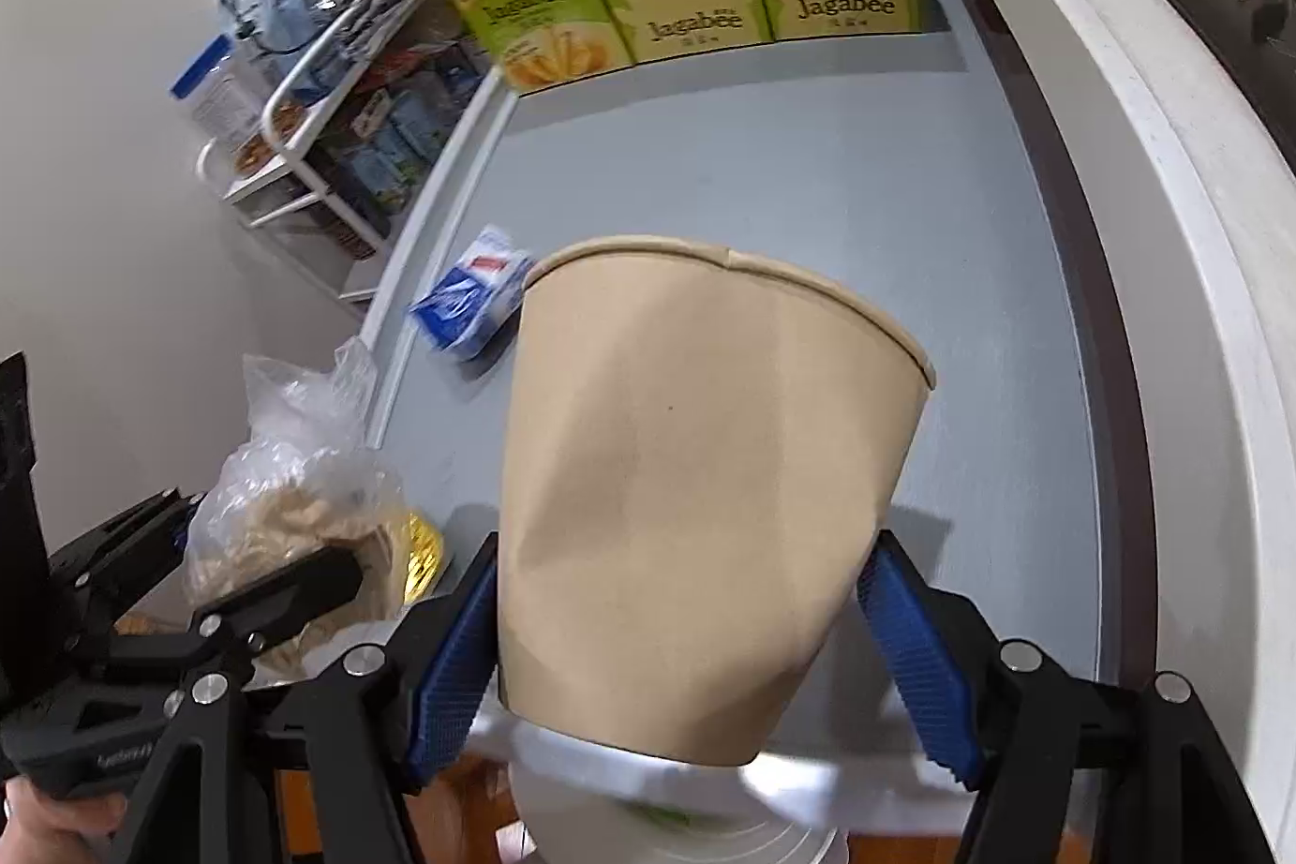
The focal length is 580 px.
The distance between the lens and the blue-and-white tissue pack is 268 mm.
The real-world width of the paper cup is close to 68 mm.
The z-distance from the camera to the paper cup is 96 mm.
